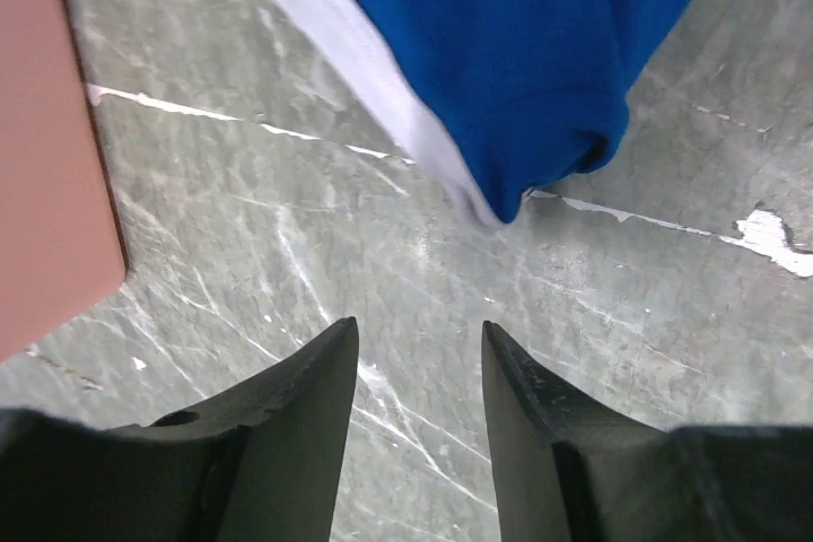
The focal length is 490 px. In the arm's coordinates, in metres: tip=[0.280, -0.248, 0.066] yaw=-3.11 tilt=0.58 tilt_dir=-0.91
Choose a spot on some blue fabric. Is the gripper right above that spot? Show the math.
Blue fabric: at (522, 68)
Going straight down, the gripper lands at: (473, 266)
Error right in the picture: about 0.023 m
Error up in the picture: about 0.074 m
Picture right, in the arm's axes = (cos(yaw), sin(yaw)) = (cos(-3.11), sin(-3.11)) = (-1.000, -0.032)
Picture up, in the arm's axes = (-sin(yaw), cos(yaw)) = (0.032, -1.000)
Move = error right * picture right + error up * picture up = 0.023 * (-1.000, -0.032) + 0.074 * (0.032, -1.000) = (-0.021, -0.075) m
New position = tip + move = (0.280, -0.248) + (-0.021, -0.075) = (0.259, -0.323) m
Distance to move = sqrt((-0.021)^2 + (-0.075)^2) = 0.078 m
Lined up (within 0.02 m)? 0.078 >= 0.02, so no
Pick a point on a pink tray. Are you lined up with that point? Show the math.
Pink tray: at (43, 262)
Going straight down, the gripper lands at: (473, 266)
Error right in the picture: about -0.201 m
Error up in the picture: about -0.014 m
Picture right, in the arm's axes = (cos(yaw), sin(yaw)) = (cos(-3.11), sin(-3.11)) = (-1.000, -0.032)
Picture up, in the arm's axes = (-sin(yaw), cos(yaw)) = (0.032, -1.000)
Move = error right * picture right + error up * picture up = -0.201 * (-1.000, -0.032) + (-0.014) * (0.032, -1.000) = (0.201, 0.020) m
New position = tip + move = (0.280, -0.248) + (0.201, 0.020) = (0.481, -0.228) m
Distance to move = sqrt(0.201^2 + 0.020^2) = 0.202 m
Lined up (within 0.02 m)? 0.202 >= 0.02, so no
